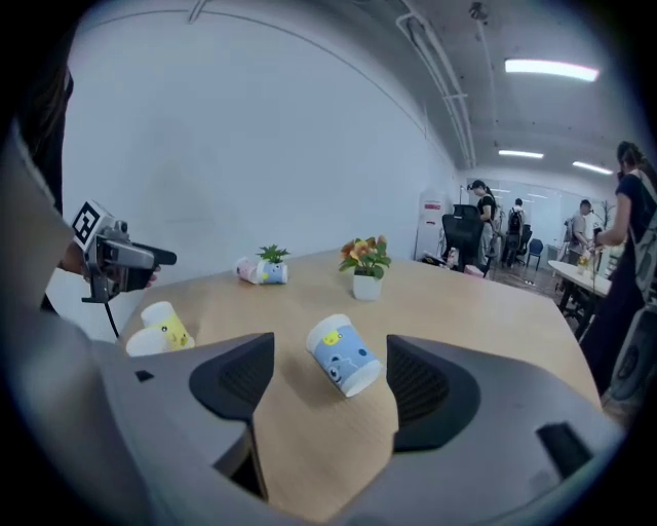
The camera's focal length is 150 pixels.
Can you see whether the blue cup at (344, 354) or the surface at (234, 387) is farther from the camera?
A: the surface at (234, 387) B: the blue cup at (344, 354)
Answer: B
I want to know how far the surface at (330, 227) is from the camera.
A: 89.2 cm B: 145.1 cm
Answer: A
How far is the surface at (414, 350) from where the picture was taken?
A: 26.3 cm B: 53.9 cm C: 6.3 cm D: 12.8 cm
Answer: C
Can you tell me which is farther away, the surface at (228, 333) or the surface at (238, 300)?
A: the surface at (238, 300) B: the surface at (228, 333)
Answer: A
How far apart are the surface at (414, 350) and the blue cup at (344, 354) in real space, point to point?
A: 16.9 cm B: 11.5 cm
Answer: B
how far away is the surface at (468, 263) from the camera in this shot
A: 64.3 cm B: 133.9 cm C: 92.8 cm D: 193.3 cm
Answer: B
